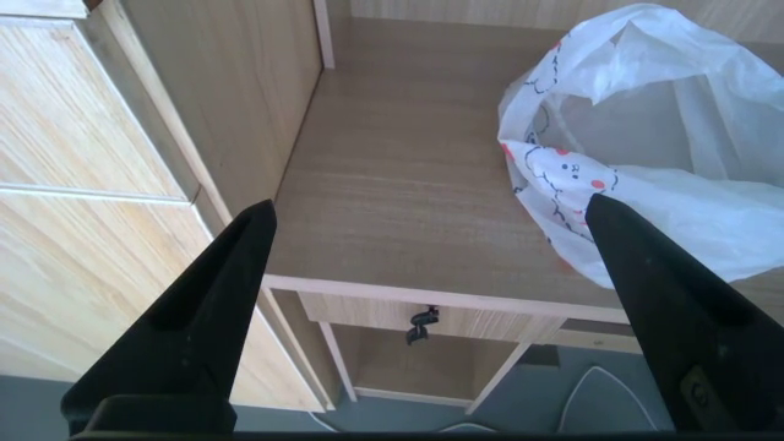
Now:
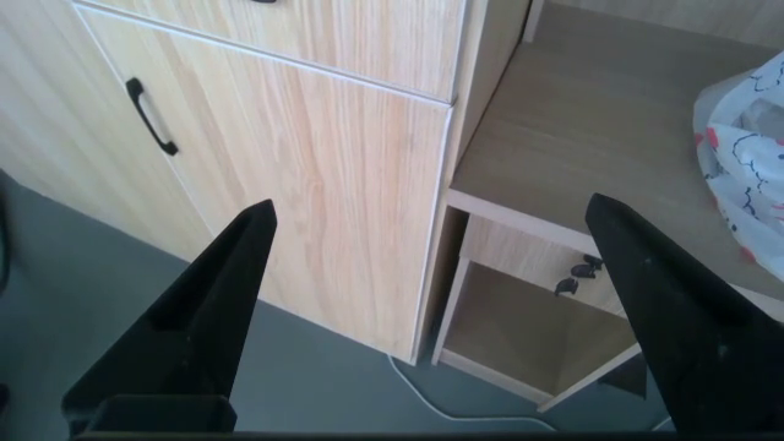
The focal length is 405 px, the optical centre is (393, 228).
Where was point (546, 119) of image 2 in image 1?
[356, 156]
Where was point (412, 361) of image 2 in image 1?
[328, 408]
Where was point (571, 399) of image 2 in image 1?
[494, 392]
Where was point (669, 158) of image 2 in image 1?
[484, 172]
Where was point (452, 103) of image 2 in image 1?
[192, 199]
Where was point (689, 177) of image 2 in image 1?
[505, 188]
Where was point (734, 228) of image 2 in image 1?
[549, 240]
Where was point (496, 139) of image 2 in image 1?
[302, 194]
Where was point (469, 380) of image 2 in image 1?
[393, 406]
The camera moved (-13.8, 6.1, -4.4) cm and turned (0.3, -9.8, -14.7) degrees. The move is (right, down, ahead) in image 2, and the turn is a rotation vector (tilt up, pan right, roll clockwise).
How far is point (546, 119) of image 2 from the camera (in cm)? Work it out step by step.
Match in image 1: (356, 156)
Lens distortion: small
Corrected for the turn = (356, 156) rotated by (-0.3, 9.8, 14.7) degrees = (444, 160)
Disparity in x = 444 − 546 = -102 px
Pixels from centre = 444 − 393 = 51 px
Depth = (focal length × move right − pixels from centre × move ahead) ÷ disparity = (405 × (-13.8) − 51 × (-4.4)) ÷ (-102) = (-5589 − (-224.4)) ÷ (-102) = -5364.6 ÷ (-102) = 52.6 cm
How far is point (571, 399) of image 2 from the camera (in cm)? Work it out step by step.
Match in image 1: (494, 392)
Lens distortion: small
Corrected for the turn = (494, 392) rotated by (-0.3, 9.8, 14.7) degrees = (522, 433)
Disparity in x = 522 − 571 = -49 px
Pixels from centre = 522 − 393 = 129 px
Depth = (focal length × move right − pixels from centre × move ahead) ÷ disparity = (405 × (-13.8) − 129 × (-4.4)) ÷ (-49) = (-5589 − (-567.6)) ÷ (-49) = -5021.4 ÷ (-49) = 102.5 cm
